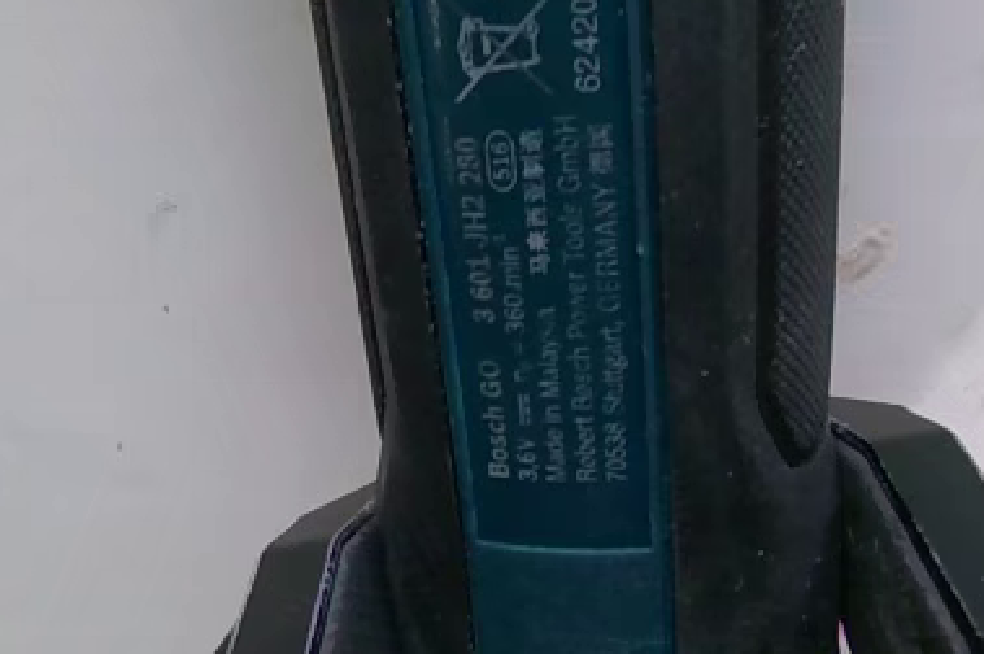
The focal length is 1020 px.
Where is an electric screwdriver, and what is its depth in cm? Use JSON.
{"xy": [580, 1], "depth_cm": 5.8}
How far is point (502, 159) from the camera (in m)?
0.062
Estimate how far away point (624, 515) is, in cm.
6.9
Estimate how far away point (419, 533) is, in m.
0.075
